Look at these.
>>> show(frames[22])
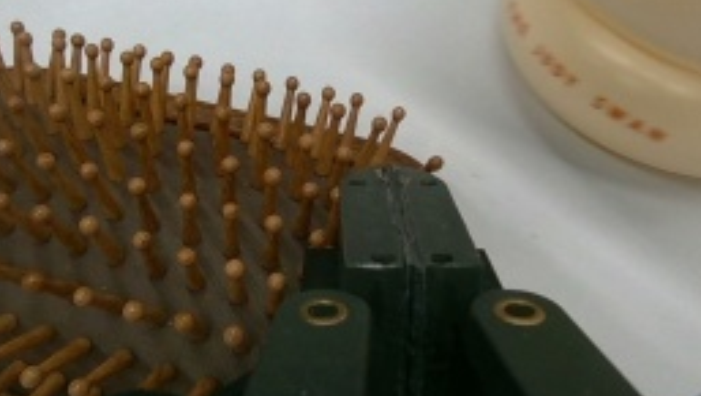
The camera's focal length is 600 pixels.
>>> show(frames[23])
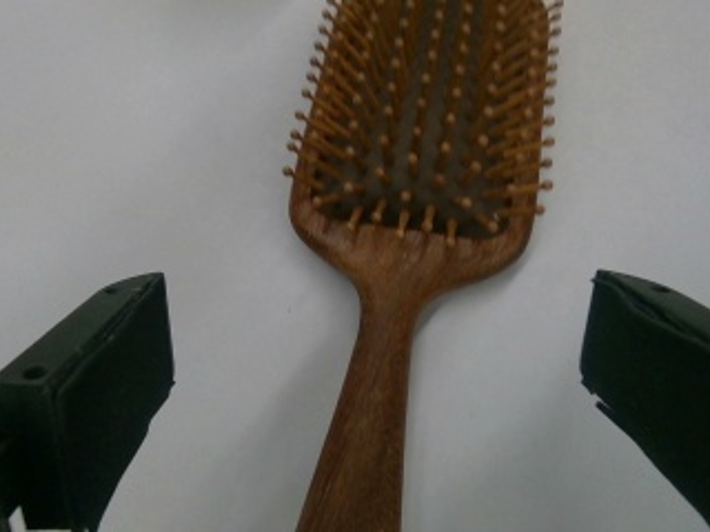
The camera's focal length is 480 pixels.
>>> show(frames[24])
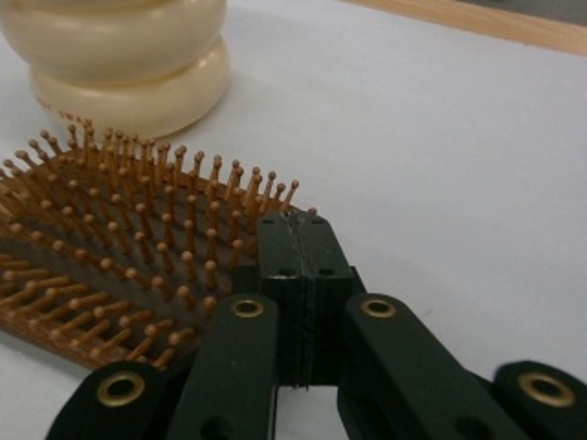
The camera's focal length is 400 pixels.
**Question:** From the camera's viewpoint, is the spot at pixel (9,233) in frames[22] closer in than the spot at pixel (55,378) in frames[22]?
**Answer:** No.

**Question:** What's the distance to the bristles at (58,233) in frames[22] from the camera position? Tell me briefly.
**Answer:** 0.106 m.

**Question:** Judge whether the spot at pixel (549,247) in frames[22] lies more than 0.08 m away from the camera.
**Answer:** Yes.

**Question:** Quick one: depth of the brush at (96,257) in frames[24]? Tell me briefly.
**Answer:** The depth is 0.108 m.

